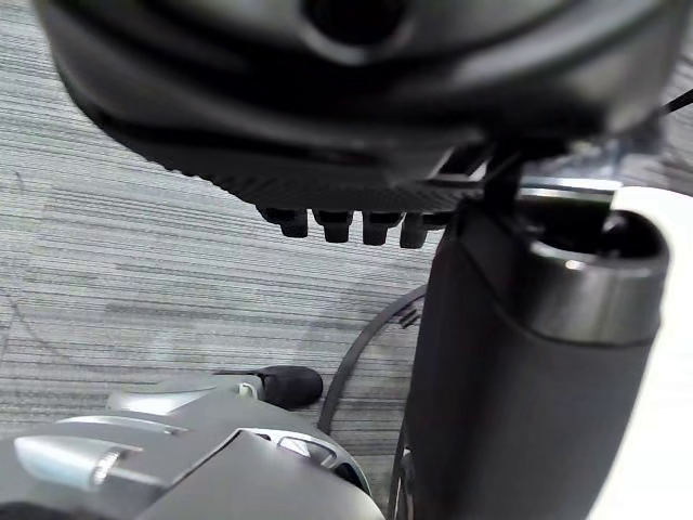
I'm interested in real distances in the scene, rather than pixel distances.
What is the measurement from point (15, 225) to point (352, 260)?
1.867ft

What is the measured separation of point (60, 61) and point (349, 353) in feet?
2.045

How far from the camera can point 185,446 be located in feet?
0.376

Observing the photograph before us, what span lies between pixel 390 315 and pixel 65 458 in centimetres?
62.0

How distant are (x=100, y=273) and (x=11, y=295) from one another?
0.414 ft

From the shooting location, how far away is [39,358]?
0.497m

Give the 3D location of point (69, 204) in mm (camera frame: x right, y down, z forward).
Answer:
(-493, -125, 543)

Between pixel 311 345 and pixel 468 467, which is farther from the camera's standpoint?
pixel 311 345

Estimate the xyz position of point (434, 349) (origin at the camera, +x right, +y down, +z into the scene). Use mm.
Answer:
(16, 15, 68)

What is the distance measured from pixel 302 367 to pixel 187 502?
0.516 meters

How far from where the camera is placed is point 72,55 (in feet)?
0.142

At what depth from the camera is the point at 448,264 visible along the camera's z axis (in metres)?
0.068

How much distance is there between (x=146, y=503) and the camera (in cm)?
8.7

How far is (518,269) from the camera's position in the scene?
0.047 m

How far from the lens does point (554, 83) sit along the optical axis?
0.146 ft

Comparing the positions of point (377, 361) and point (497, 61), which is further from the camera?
point (377, 361)

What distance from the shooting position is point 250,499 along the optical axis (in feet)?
0.321

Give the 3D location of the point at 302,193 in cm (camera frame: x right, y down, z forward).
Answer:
(-1.3, -1.9, 7.3)

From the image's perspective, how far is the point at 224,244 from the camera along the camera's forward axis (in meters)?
0.604

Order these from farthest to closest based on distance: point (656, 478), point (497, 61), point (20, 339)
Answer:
1. point (20, 339)
2. point (656, 478)
3. point (497, 61)

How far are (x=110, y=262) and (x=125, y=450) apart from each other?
1.874 feet

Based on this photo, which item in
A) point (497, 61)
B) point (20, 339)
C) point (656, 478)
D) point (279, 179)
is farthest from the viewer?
point (20, 339)

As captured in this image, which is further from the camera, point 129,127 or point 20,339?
point 20,339
